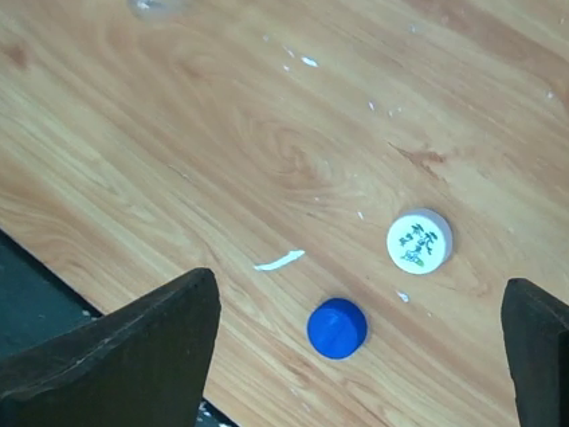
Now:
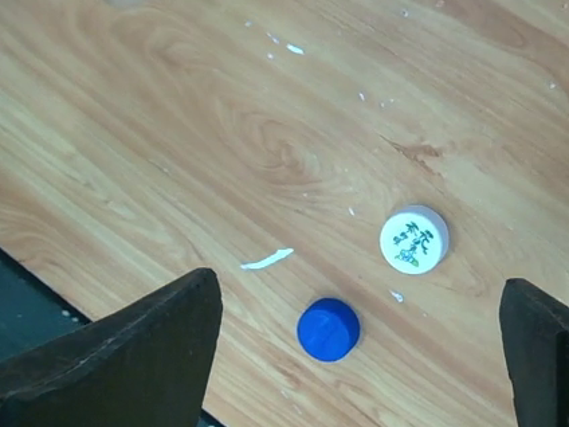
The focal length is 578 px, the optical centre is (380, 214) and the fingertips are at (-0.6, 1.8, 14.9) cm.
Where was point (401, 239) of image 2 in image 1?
[406, 240]
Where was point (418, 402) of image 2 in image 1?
[422, 400]
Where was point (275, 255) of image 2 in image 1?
[287, 257]
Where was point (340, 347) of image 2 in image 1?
[347, 345]
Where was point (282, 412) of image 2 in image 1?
[291, 410]
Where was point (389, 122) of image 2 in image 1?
[397, 130]
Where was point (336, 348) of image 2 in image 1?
[344, 346]
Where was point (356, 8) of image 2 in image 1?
[367, 24]
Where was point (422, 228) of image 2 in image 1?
[426, 230]
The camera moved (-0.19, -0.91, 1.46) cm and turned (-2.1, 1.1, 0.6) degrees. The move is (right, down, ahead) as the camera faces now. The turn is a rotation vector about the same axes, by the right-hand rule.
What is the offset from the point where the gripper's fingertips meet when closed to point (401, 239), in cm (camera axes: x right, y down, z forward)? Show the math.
Same point in image 1: (406, 240)
Lens distortion: small, but there's too little parallax to triangulate reliably
Estimated depth ≈ 25.8 cm
Right of the camera = (x - centre x) · depth / focal length = (401 - 380) · 25.8 / 578 = 0.9 cm
Down from the camera = (y - centre y) · depth / focal length = (239 - 214) · 25.8 / 578 = 1.1 cm
From the fingertips = (right, down, depth) - fingertips = (0.9, 1.1, 25.8) - (-0.6, 1.8, 14.9) = (1.5, -0.7, 10.9) cm
If I closed now, would that point be between the fingertips? no
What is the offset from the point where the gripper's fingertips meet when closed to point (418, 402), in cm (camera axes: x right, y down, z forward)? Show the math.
Same point in image 1: (422, 400)
Lens distortion: small
With the camera's turn undone = (422, 400) rotated by (2.1, -1.1, -0.6) degrees = (412, 376)
Parallax in y = 376 - 402 = -26 px
Pixels from centre = 376 - 214 = 162 px
Depth = (focal length · move down - pixels from centre · move ahead) / parallax = (578 · (-0.91) - 162 · 1.46) / (-26) = (-525.98 - 236.52) / (-26) = -762.5 / (-26) = 29.3 cm
Right of the camera = (x - centre x) · depth / focal length = (418 - 380) · 29.3 / 578 = 1.9 cm
Down from the camera = (y - centre y) · depth / focal length = (402 - 214) · 29.3 / 578 = 9.5 cm
From the fingertips = (right, down, depth) - fingertips = (1.9, 9.5, 29.3) - (-0.6, 1.8, 14.9) = (2.5, 7.7, 14.4) cm
If I closed now, would that point be between the fingertips? no
